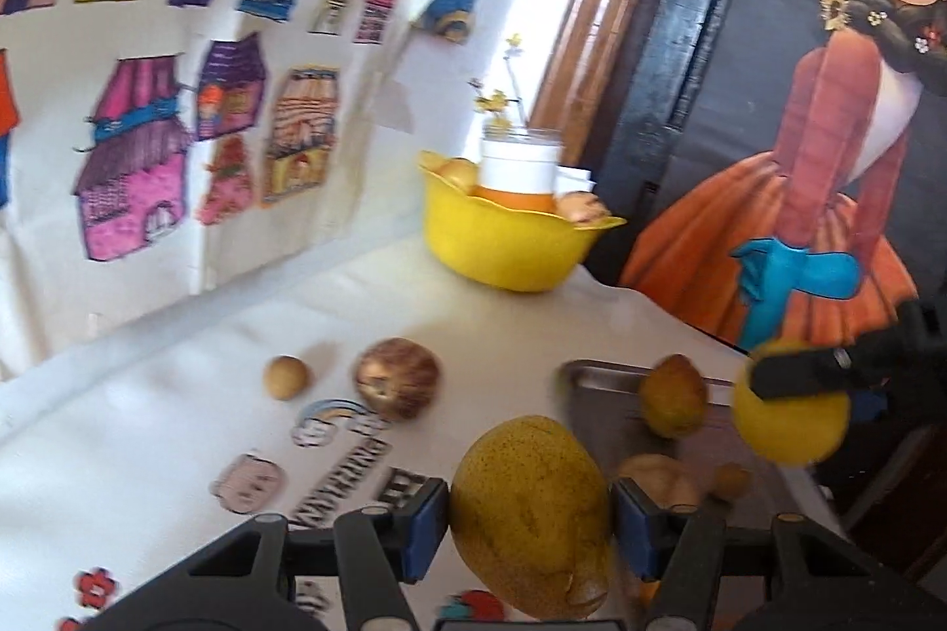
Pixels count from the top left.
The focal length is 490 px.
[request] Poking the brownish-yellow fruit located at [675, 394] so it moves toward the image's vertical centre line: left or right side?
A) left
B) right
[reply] B
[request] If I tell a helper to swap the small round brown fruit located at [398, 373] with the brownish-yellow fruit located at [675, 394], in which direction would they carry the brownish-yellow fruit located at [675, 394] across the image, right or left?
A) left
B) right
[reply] A
